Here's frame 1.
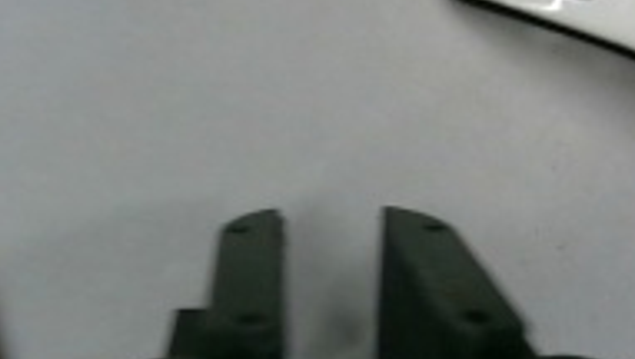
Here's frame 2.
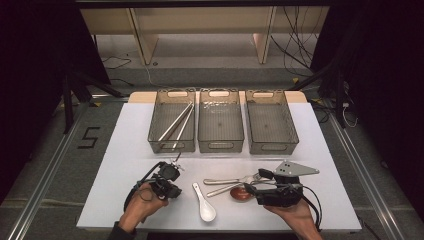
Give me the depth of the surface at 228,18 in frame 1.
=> 11.9 cm
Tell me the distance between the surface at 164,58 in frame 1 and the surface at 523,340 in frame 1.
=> 7.3 cm
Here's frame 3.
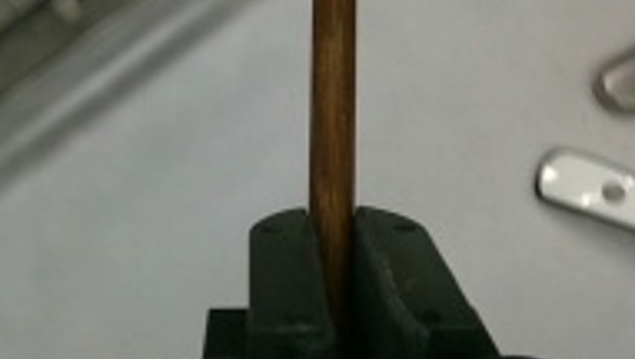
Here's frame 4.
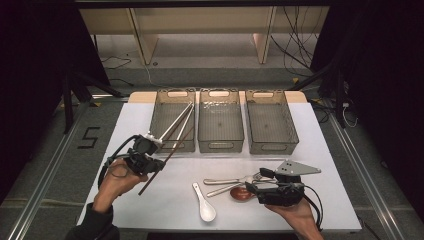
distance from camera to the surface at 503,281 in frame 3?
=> 21.2 cm
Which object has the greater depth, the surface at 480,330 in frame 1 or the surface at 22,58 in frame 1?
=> The surface at 22,58 in frame 1
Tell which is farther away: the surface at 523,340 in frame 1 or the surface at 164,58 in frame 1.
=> The surface at 164,58 in frame 1
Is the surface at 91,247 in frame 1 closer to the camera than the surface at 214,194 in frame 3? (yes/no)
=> Yes
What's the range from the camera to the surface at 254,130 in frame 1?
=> 11.8 cm
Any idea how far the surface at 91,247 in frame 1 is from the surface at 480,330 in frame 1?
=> 6.7 cm
